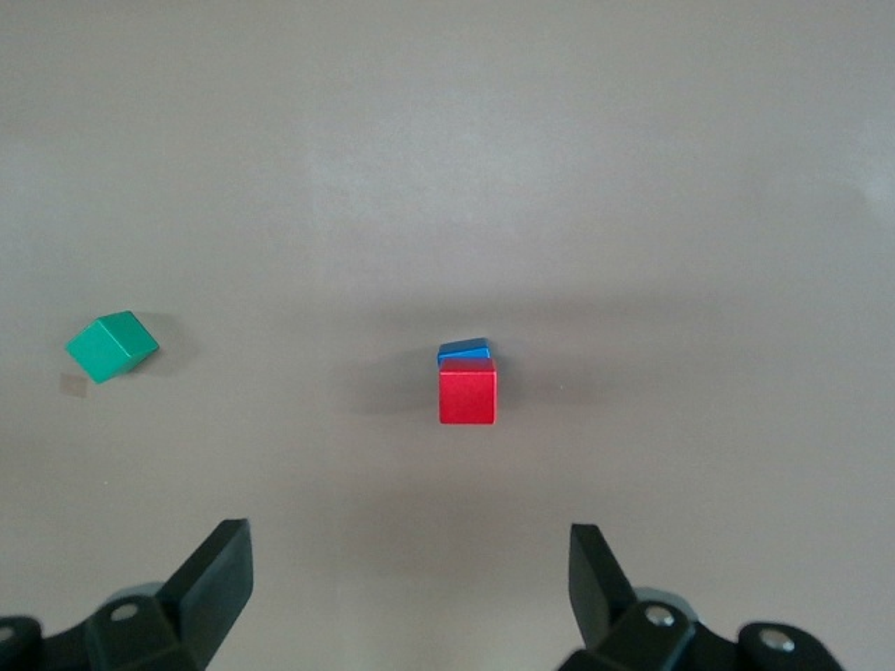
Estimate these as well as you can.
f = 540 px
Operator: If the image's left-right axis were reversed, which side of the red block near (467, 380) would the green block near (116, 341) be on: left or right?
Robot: right
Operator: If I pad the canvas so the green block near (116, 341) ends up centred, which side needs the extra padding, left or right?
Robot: left
